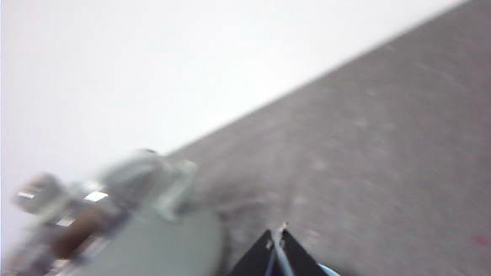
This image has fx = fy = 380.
(1) to point at the steamer at (126, 244) how must the gripper move in left right and up down
Reply in plain English.
Solution: 5.2 inches to the left and 4.5 inches down in the end effector's frame.
(2) How far forward along the gripper's axis does the steamer at (126, 244) sit relative to the gripper's fingertips? Reply in plain English.
Solution: About 6.8 inches along the axis.
